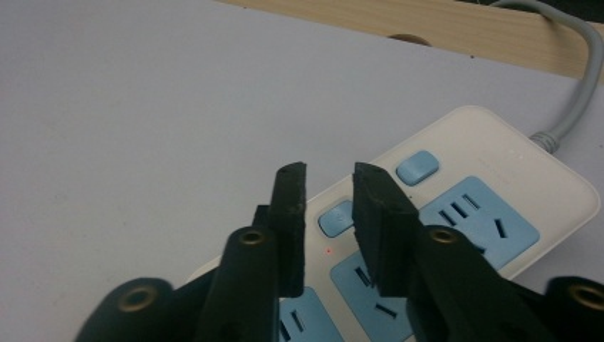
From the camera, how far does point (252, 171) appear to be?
0.190 metres

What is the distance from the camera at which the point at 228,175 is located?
192 millimetres

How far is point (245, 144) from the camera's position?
0.203m

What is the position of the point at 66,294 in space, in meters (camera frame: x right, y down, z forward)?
(-0.128, 0.067, 0.167)

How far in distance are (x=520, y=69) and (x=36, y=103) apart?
0.373 metres

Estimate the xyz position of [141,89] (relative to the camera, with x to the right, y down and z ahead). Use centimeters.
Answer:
(-13.0, -6.7, 25.2)

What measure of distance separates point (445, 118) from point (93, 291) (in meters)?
0.204

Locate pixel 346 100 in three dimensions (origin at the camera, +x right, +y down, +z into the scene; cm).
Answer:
(3.1, -4.7, 20.9)

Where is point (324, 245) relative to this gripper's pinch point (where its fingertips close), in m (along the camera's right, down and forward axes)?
(0.001, 0.025, 0.016)

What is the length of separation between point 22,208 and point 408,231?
0.248 metres

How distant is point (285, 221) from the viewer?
77mm

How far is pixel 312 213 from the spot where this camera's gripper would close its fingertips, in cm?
2.8

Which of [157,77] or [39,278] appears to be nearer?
[39,278]

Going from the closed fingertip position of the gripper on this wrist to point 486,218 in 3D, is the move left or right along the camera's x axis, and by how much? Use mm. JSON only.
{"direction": "right", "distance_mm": 65}

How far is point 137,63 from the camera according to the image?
272mm

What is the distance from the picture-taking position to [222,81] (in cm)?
24.0

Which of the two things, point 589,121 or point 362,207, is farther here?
point 589,121

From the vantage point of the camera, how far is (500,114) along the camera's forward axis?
177 mm

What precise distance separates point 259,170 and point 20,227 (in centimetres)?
15.8

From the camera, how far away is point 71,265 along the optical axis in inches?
6.93

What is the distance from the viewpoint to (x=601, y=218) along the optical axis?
144mm

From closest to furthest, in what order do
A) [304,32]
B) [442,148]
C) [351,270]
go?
[351,270] → [442,148] → [304,32]

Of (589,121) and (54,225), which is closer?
(589,121)

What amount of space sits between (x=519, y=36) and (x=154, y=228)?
28.4cm

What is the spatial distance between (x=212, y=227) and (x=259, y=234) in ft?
0.360

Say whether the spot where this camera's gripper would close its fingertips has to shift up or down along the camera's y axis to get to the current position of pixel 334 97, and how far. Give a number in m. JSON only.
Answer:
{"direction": "up", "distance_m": 0.057}

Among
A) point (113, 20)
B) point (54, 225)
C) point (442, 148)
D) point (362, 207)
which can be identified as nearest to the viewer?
point (362, 207)
